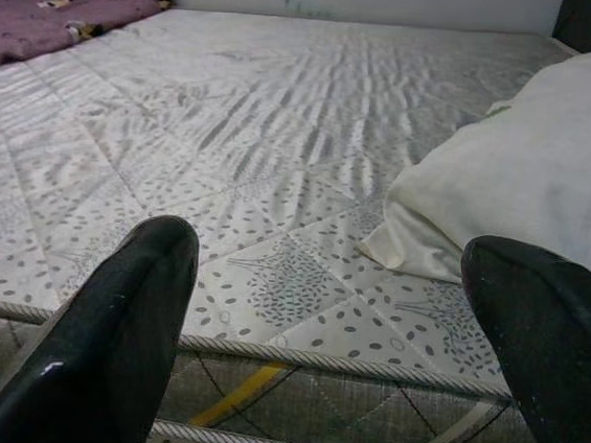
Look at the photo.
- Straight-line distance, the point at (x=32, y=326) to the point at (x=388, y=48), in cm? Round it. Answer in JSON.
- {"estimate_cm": 104}
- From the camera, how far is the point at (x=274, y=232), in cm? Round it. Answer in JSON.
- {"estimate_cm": 42}
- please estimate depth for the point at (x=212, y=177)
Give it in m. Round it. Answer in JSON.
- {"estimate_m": 0.51}
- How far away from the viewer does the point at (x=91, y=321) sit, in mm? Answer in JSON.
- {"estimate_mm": 62}
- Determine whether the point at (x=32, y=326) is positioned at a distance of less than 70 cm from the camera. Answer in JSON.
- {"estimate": true}
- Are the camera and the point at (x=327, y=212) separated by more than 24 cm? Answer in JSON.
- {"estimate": true}
